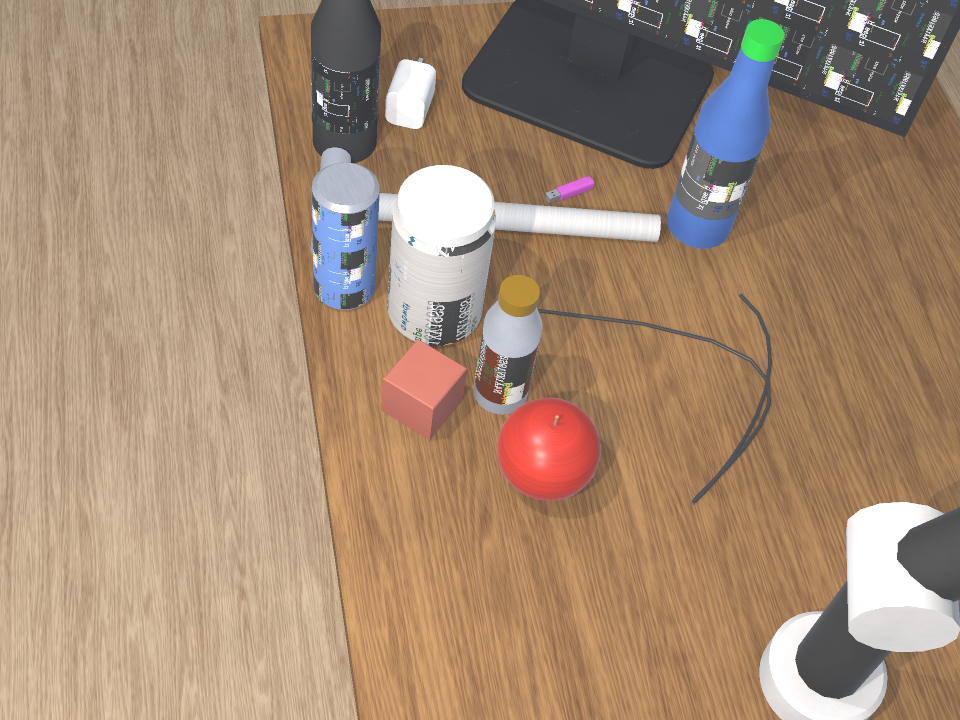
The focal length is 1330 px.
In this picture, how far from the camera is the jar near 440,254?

~1.0 m.

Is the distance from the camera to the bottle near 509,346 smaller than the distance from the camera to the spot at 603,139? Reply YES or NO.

YES.

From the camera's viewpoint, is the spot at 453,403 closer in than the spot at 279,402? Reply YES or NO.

YES.

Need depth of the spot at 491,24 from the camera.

~1.4 m.

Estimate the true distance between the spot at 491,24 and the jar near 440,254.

~0.4 m.

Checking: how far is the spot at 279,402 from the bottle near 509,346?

~0.9 m.

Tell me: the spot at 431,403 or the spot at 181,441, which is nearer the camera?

The spot at 431,403.

